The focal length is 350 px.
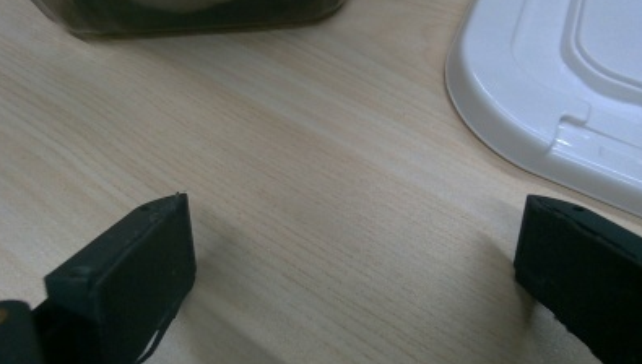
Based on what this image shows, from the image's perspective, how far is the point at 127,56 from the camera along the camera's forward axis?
137 mm

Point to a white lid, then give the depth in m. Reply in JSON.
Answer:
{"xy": [579, 80], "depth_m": 0.120}

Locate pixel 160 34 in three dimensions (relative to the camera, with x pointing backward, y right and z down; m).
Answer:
(-0.143, -0.065, -0.060)

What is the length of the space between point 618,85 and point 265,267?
0.422 feet

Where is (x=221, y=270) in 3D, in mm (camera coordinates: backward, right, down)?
(-98, -27, 25)

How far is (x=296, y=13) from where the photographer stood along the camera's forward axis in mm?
138

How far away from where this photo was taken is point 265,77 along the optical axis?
0.431 ft

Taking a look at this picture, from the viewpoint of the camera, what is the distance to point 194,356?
3.46 inches

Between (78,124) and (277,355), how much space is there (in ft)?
0.336

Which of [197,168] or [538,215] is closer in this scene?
[538,215]

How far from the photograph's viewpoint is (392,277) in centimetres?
9.7

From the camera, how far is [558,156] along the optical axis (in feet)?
0.345

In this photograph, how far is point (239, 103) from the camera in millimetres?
126

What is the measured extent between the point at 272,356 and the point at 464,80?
104 mm

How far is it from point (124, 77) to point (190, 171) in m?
0.052

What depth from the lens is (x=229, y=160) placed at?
115 millimetres

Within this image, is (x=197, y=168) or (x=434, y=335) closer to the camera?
(x=434, y=335)

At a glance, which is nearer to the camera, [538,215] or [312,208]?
[538,215]
